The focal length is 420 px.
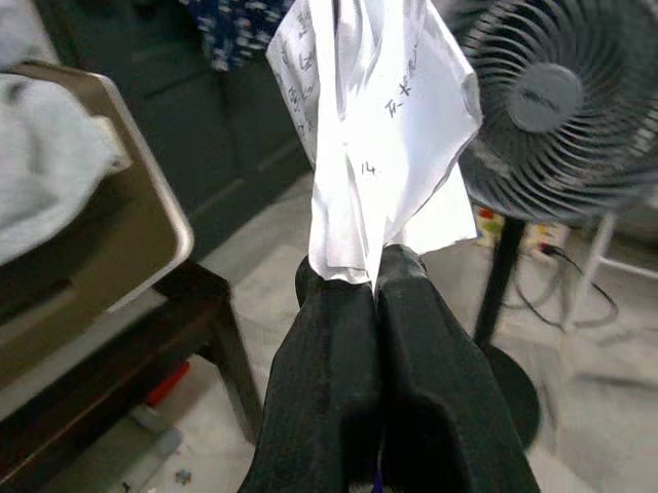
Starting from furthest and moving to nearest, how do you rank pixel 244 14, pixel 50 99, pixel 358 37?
pixel 244 14 > pixel 50 99 > pixel 358 37

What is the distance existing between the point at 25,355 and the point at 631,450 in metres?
0.985

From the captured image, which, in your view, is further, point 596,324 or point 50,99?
point 596,324

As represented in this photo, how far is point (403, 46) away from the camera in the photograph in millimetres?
105

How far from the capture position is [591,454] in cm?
78.8

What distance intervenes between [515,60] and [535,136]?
75 mm

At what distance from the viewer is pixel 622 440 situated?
80.2cm

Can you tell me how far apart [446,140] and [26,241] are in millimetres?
312

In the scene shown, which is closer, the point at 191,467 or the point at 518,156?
the point at 518,156

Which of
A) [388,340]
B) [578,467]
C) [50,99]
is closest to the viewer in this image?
[388,340]

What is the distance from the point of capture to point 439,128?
0.105m

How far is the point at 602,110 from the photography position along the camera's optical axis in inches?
14.67

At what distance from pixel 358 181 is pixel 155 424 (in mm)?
930

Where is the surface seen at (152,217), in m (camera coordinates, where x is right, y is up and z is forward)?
(-0.175, 0.026, 0.418)

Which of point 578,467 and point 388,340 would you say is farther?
point 578,467

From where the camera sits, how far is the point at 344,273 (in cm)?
7.7

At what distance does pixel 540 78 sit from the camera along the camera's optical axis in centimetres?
38.4

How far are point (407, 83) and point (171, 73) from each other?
39.28 inches

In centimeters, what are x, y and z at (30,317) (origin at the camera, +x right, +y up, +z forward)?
(-24.4, -6.1, 34.4)

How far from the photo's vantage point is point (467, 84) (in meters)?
0.104

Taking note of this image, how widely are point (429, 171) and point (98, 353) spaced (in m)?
0.494

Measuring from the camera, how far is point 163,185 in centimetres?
42.6

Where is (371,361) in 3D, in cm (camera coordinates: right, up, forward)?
(0.7, -1.8, 6.2)
